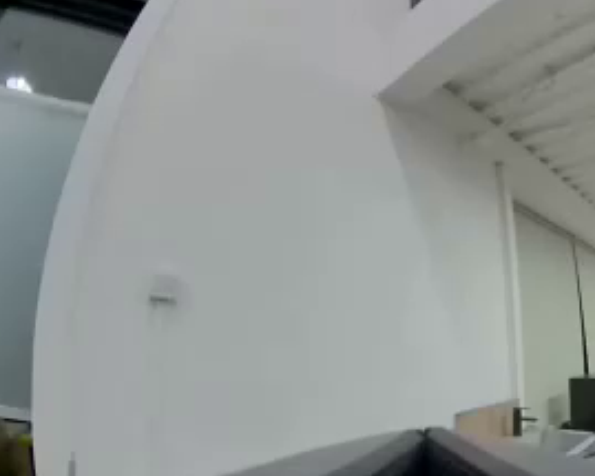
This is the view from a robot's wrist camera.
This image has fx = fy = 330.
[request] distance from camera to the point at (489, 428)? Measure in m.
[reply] 1.500 metres
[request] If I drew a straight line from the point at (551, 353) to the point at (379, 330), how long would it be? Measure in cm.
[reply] 213.2 centimetres
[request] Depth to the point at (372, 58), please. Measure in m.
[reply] 1.740 metres
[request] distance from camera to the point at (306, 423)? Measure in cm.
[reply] 115.8 centimetres
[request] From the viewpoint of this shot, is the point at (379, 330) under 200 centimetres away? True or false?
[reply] true
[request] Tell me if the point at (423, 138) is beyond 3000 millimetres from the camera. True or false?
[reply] false
